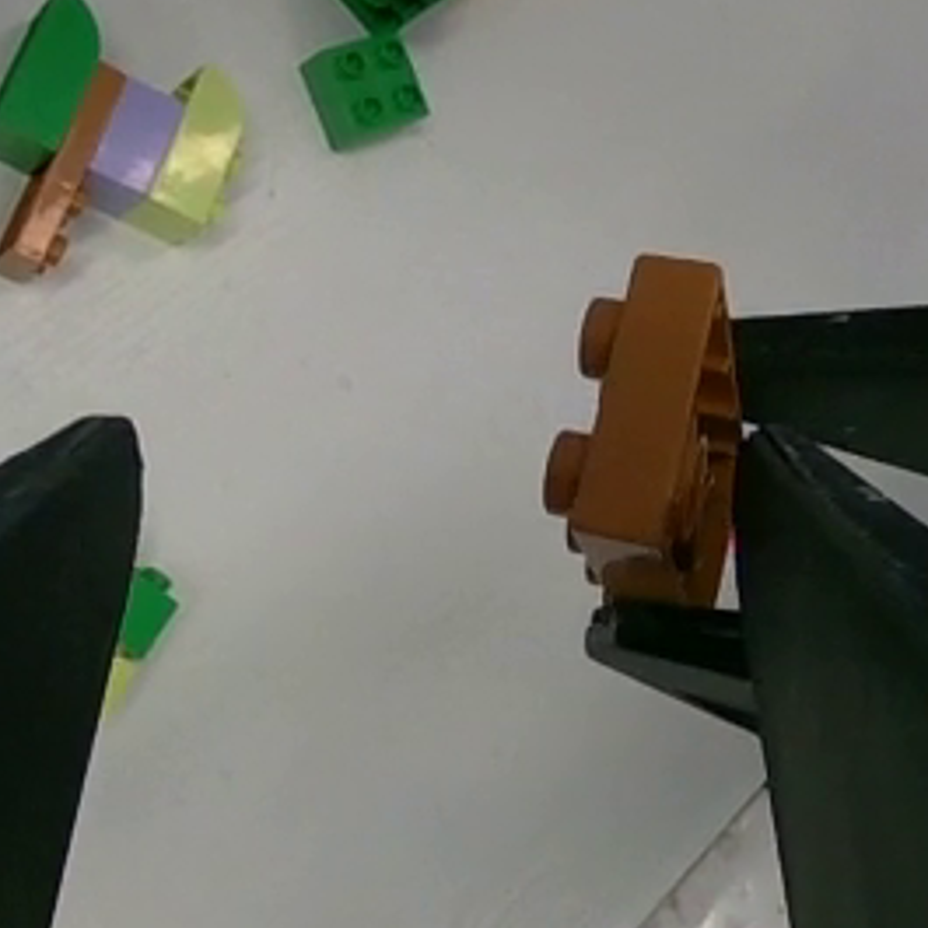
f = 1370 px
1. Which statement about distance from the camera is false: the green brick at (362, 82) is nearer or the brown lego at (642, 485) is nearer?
the green brick is nearer
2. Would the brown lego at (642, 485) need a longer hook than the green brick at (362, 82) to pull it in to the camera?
no
